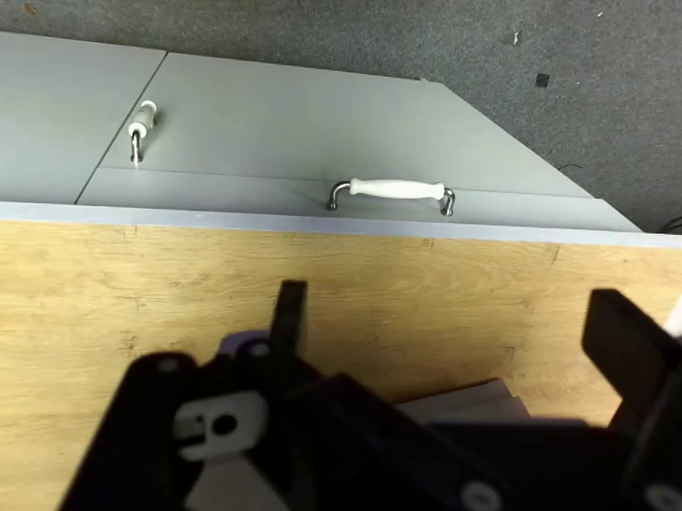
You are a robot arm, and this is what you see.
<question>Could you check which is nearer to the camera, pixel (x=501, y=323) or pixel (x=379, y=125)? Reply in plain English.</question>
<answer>Going with pixel (x=501, y=323).</answer>
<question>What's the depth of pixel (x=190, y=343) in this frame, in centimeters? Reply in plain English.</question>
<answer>I'd say 45.2 cm.</answer>
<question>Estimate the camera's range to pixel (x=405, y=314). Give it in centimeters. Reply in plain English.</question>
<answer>Roughly 47.7 cm.</answer>
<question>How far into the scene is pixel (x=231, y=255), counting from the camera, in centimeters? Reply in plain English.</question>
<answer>It's about 41.7 cm away.</answer>
